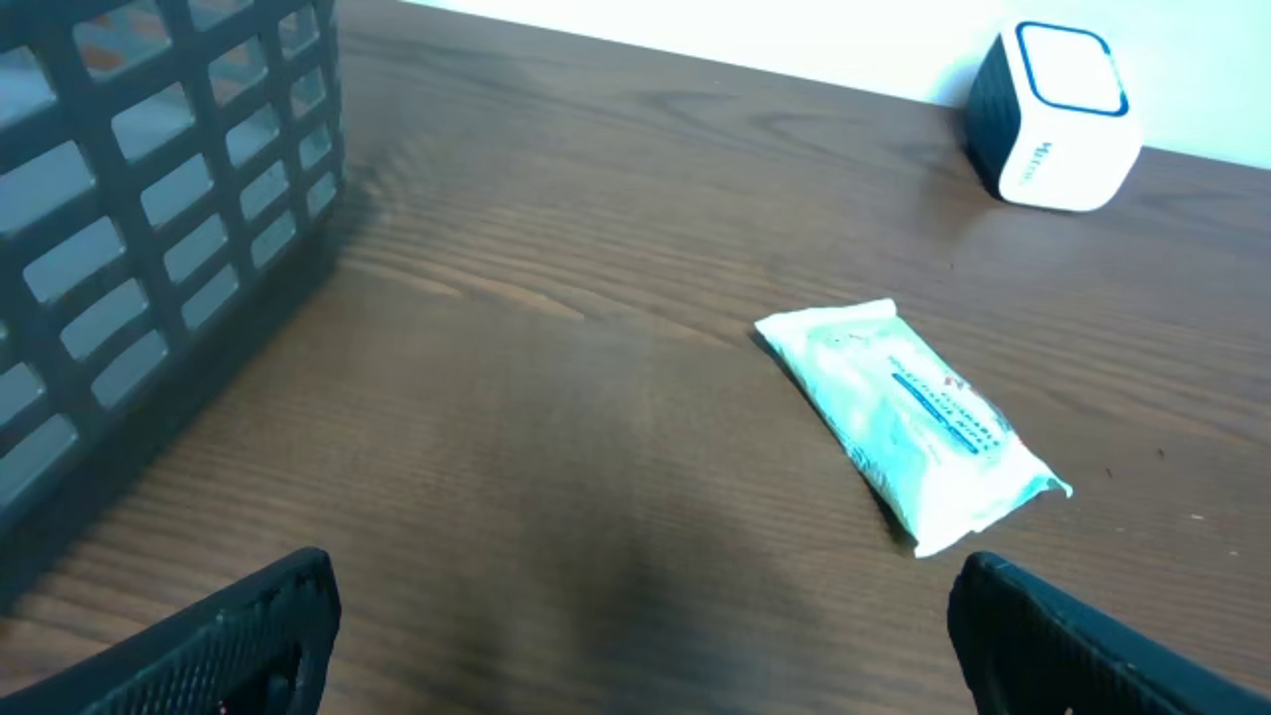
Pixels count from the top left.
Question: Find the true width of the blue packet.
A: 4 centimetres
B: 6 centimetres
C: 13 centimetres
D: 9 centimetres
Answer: B

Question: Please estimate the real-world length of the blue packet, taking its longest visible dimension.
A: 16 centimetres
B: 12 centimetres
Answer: B

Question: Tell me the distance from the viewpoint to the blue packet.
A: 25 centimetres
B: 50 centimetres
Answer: A

